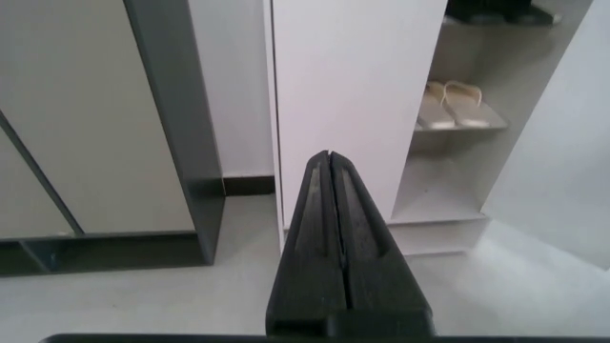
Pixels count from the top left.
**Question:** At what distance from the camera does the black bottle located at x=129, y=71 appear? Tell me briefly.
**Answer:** I can't spot any black bottle.

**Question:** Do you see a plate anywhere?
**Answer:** No.

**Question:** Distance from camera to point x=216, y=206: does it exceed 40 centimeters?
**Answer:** Yes.

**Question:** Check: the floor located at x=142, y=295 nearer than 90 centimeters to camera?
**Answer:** Yes.

